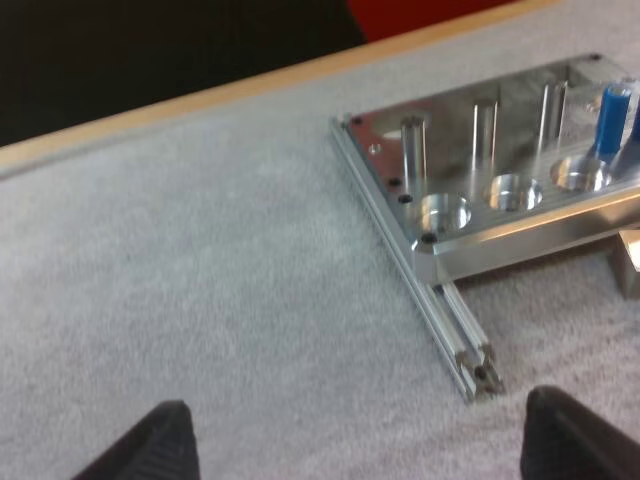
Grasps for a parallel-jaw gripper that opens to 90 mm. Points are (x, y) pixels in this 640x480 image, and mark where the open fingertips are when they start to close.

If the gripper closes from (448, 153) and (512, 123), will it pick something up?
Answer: Yes

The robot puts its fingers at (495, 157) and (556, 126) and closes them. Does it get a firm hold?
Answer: No

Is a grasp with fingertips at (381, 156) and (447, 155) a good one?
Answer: Yes

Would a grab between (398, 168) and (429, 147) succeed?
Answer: Yes

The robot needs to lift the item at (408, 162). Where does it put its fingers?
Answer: [[395, 148], [431, 165]]

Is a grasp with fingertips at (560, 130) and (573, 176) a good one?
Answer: No

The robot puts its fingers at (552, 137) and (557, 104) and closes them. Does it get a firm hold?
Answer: Yes

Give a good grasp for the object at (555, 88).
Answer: [[520, 121], [580, 117]]

